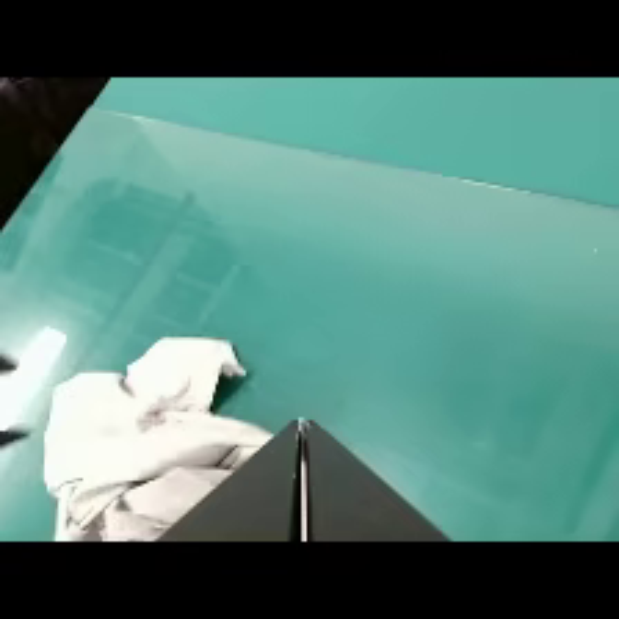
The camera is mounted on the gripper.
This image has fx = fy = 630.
Find the distance between the surface at x=332, y=490 and the surface at x=297, y=501. Reply in plain English. -> Straight-line distance, the surface at x=332, y=490 to the surface at x=297, y=501: 2 cm.
Tell me the distance from the viewpoint to the surface at x=330, y=457. Use a full sentence. -> The estimated depth of the surface at x=330, y=457 from the camera is 14 cm.
Can you tell how far the surface at x=216, y=512 is from the camera? Use a full sentence. -> The surface at x=216, y=512 lies at roughly 11 cm from the camera.
How much distance separates the camera from the surface at x=319, y=482? Use a full sentence. -> From where the picture was taken, the surface at x=319, y=482 is about 13 cm away.
Give the depth of the surface at x=297, y=501 relative to the camera. Use a full sentence. -> Looking through the camera, the surface at x=297, y=501 is about 14 cm away.
